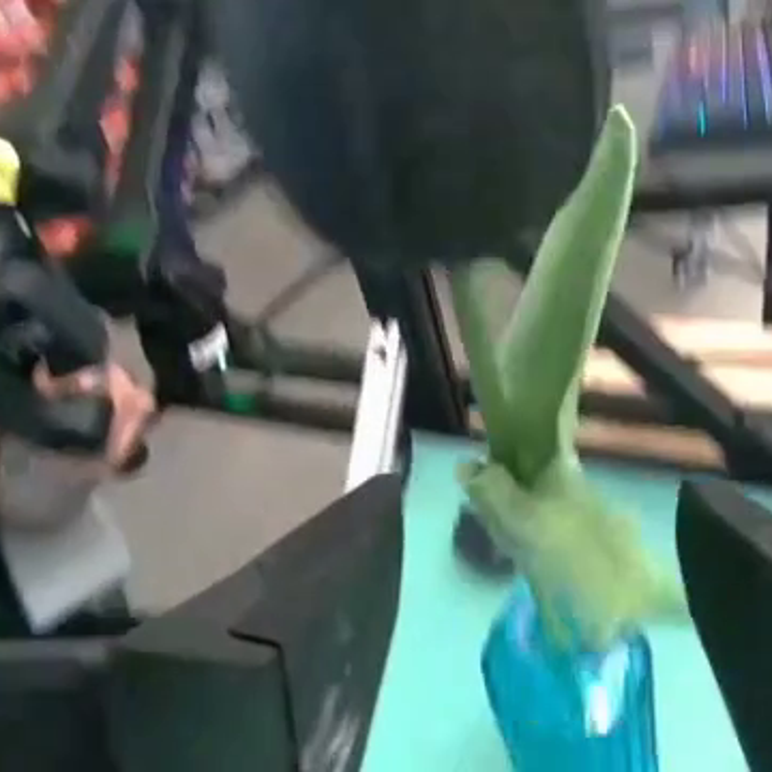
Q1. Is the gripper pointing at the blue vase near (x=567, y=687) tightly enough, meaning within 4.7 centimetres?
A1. No.

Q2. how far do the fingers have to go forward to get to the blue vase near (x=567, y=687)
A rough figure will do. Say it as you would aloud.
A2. Eight centimetres.

